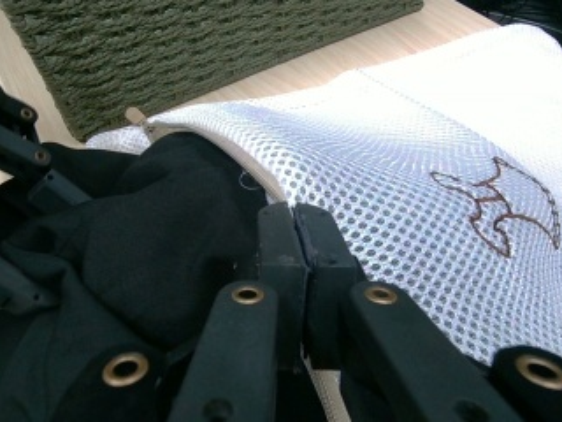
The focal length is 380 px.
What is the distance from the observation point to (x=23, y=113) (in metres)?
0.175

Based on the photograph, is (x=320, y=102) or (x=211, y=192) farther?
(x=320, y=102)

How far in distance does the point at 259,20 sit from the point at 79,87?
147mm

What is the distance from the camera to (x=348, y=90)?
309 millimetres

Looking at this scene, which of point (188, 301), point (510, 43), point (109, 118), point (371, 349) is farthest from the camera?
point (510, 43)

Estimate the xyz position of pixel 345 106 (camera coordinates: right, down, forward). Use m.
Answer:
(0.048, -0.080, 0.295)

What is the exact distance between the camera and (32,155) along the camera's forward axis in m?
0.170

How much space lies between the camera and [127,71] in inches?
10.39

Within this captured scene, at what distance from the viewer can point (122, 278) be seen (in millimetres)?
151

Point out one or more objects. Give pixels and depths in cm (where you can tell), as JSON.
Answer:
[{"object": "mesh bag", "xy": [429, 113]}, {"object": "garment", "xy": [150, 245], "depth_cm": 15.9}]

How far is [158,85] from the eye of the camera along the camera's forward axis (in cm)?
28.8

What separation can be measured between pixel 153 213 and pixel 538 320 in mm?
182

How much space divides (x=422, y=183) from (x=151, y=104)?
8.27 inches

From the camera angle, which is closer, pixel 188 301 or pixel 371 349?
pixel 371 349

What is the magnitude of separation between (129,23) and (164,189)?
14.1cm

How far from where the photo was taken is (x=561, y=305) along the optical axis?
0.206 m

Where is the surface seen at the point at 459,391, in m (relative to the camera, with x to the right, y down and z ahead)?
(0.023, 0.024, 0.051)

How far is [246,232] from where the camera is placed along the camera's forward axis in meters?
0.155
